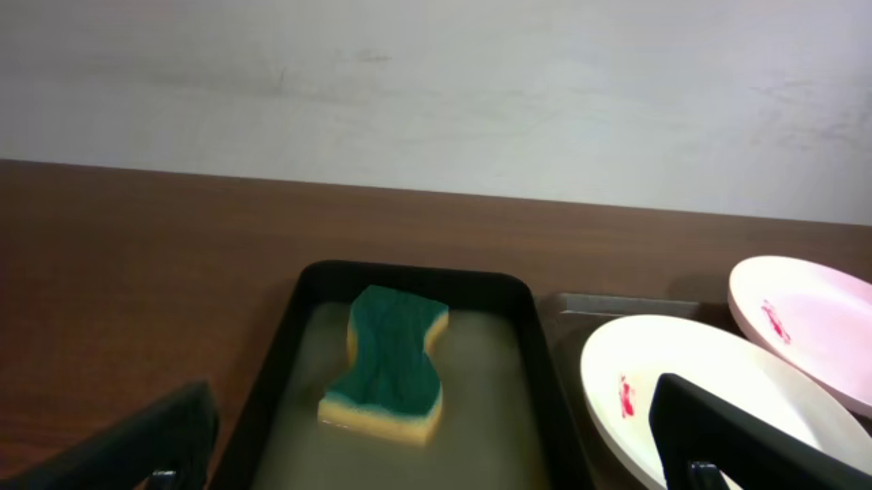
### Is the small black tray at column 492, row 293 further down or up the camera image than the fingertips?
up

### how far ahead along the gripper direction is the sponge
12.3 cm

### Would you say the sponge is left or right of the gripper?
left

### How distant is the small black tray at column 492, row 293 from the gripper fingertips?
29.0 cm

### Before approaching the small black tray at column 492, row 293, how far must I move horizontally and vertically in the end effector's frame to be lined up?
4.8 cm right, 13.2 cm down

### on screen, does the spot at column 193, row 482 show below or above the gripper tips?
below

